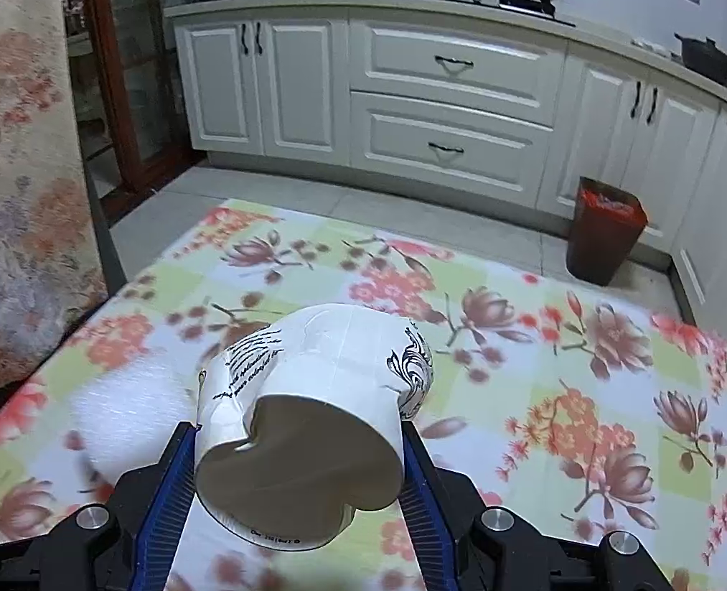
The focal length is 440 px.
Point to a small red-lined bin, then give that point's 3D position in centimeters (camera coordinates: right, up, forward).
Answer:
(606, 228), at (79.3, 22.3, 127.3)

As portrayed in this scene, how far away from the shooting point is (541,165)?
1435mm

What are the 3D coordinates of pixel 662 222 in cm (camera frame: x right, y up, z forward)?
(112.9, 28.6, 136.3)

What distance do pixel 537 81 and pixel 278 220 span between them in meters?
1.23

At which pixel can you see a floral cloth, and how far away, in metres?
(616, 426), 0.275 metres

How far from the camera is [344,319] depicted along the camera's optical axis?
0.12 meters

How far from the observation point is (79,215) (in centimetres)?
54.9

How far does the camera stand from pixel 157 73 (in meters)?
1.74

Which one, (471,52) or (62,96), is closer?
(62,96)

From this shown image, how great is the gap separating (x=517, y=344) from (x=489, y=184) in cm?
134.2

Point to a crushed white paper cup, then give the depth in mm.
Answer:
[304,426], 91 mm

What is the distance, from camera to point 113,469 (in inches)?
7.39

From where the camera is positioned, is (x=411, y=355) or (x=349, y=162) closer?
(x=411, y=355)

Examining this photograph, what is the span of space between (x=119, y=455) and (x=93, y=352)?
14.6 centimetres

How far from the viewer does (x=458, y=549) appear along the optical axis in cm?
6.8

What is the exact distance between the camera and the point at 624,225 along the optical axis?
123.2 cm

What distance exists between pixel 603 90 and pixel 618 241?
497 mm

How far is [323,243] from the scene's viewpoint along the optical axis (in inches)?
16.58

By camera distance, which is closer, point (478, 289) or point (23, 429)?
point (23, 429)

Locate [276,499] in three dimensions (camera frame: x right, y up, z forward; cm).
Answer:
(-2.1, -5.1, 10.0)
